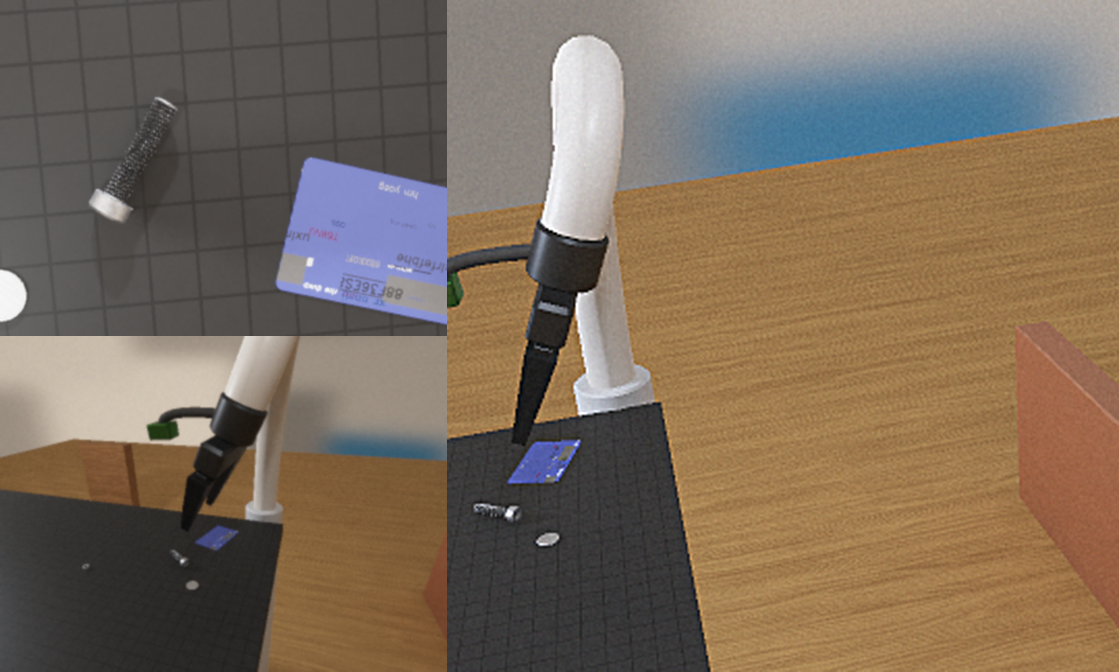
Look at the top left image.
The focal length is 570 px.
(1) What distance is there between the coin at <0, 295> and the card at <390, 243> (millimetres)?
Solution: 156
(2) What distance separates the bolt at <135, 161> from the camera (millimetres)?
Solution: 209
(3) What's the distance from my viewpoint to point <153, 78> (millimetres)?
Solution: 220
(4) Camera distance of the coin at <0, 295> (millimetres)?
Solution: 210
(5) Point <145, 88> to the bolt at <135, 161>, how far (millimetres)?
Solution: 30
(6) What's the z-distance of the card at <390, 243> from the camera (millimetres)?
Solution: 239
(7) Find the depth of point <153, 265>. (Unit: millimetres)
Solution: 222
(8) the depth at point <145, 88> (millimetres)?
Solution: 220
